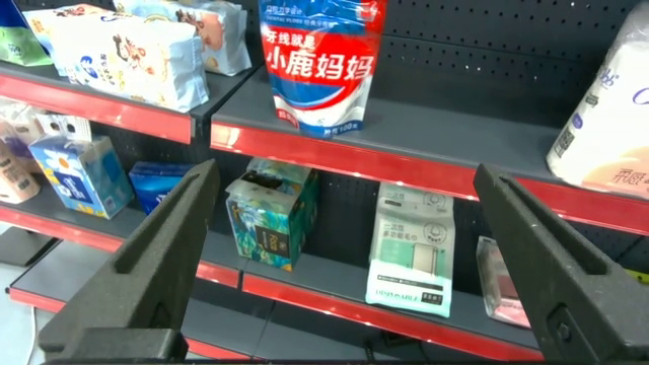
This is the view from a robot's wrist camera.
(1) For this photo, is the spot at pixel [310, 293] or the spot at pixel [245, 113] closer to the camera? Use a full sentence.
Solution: Looking at the spot at pixel [310, 293] and the spot at pixel [245, 113], what sits nearer the lens is the spot at pixel [245, 113].
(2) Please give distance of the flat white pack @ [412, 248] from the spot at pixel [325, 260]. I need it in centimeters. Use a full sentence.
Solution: The spot at pixel [325, 260] lies at a distance from the flat white pack @ [412, 248] of about 19.5 cm.
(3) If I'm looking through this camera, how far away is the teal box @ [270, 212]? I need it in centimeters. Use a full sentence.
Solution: Looking through the camera, the teal box @ [270, 212] is about 61.6 cm away.
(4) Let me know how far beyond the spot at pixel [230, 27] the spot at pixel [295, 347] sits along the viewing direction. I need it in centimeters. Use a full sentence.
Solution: The offset in depth of the spot at pixel [295, 347] relative to the spot at pixel [230, 27] is 40.4 cm.
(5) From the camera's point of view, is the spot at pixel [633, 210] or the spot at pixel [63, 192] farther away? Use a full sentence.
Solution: For the spot at pixel [63, 192] versus the spot at pixel [633, 210], the deeper object is the spot at pixel [63, 192].
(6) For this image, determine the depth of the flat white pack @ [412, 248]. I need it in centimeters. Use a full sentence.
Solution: In camera coordinates, the flat white pack @ [412, 248] has a depth of 69.6 cm.
